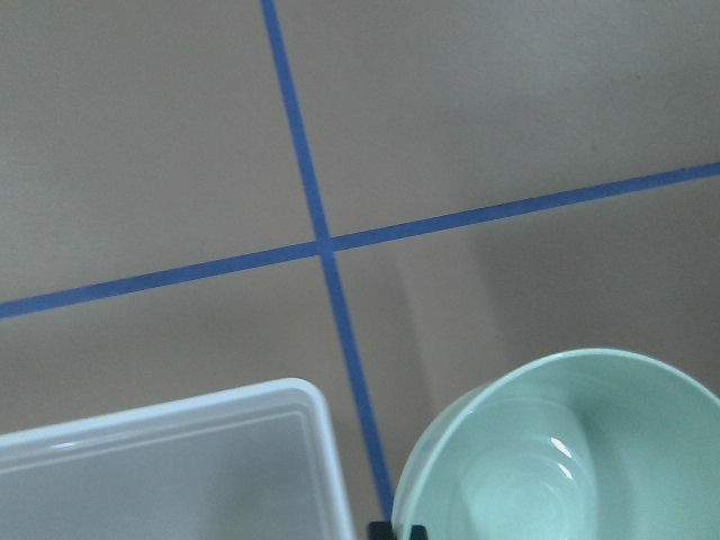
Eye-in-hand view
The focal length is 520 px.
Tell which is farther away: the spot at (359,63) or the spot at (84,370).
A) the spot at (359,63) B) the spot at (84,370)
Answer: A) the spot at (359,63)
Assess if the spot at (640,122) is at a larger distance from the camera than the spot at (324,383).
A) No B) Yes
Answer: B) Yes
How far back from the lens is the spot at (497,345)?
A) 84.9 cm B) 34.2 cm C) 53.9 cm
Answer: B) 34.2 cm
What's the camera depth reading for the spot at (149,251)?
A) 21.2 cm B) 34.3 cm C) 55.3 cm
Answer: B) 34.3 cm
